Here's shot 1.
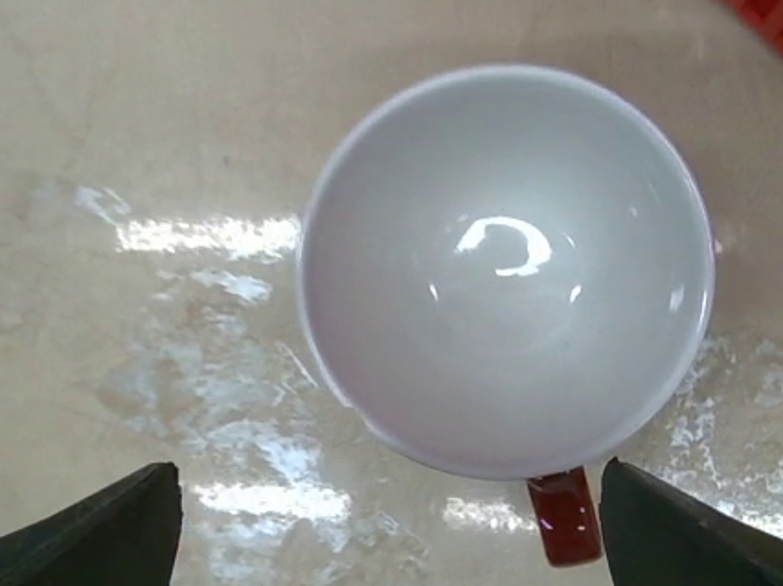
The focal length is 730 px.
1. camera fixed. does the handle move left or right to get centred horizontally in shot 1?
Left.
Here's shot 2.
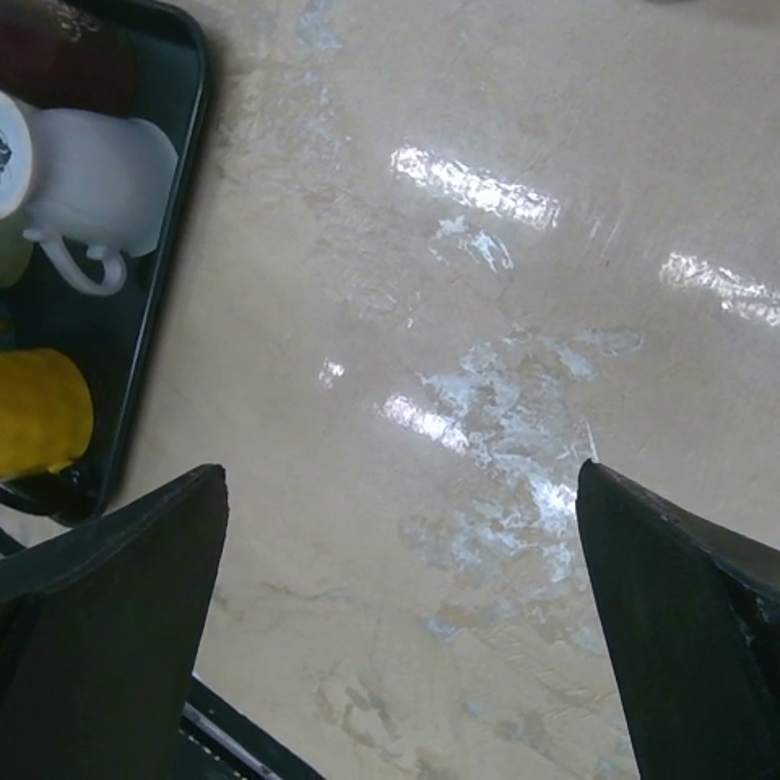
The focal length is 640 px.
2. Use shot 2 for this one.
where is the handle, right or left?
Left.
